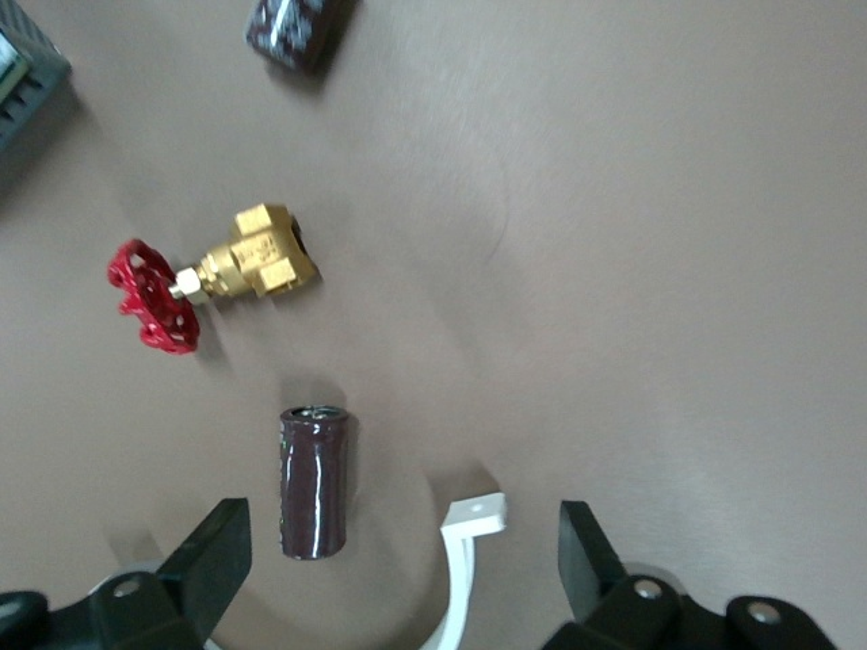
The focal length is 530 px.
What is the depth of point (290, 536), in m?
0.223
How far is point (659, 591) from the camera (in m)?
0.102
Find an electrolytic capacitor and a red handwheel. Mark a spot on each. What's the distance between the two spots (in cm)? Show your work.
Electrolytic capacitor: at (312, 481), depth: about 22.4 cm
Red handwheel: at (165, 314), depth: about 21.6 cm
Offset in the image plane: about 9.2 cm
Depth offset = 22.4 - 21.6 = 0.8 cm
Distance = sqrt(offset in the image plane^2 + depth offset^2) = sqrt(9.2^2 + 0.8^2) = 9.2 cm
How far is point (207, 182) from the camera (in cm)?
24.3
